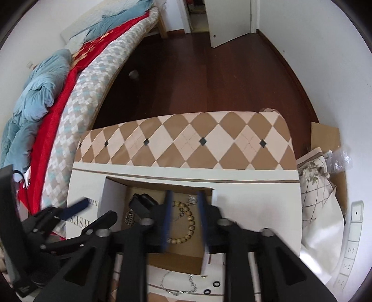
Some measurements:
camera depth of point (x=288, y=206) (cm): 20.2
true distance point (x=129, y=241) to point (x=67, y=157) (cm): 48.5
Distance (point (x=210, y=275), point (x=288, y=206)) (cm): 18.9
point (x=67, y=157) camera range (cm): 36.8
